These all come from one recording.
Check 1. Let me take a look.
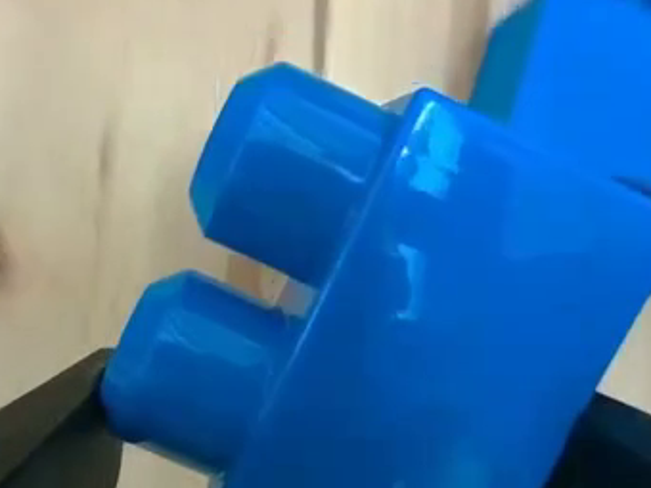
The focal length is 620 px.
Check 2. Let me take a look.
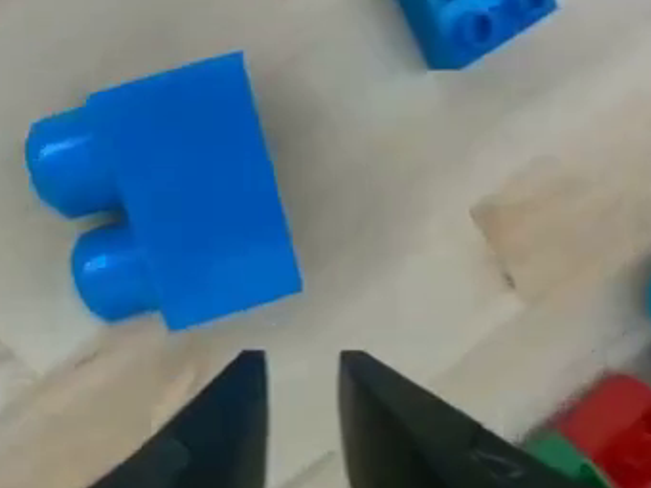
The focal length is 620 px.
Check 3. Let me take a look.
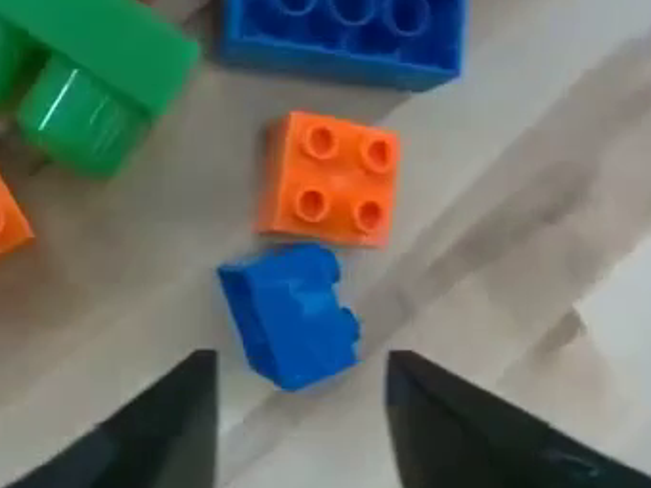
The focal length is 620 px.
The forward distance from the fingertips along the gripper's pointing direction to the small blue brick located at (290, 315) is 1.6 in.
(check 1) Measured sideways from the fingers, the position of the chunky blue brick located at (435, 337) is 0.5 in to the right.
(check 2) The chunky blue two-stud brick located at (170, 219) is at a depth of 6.0 in.
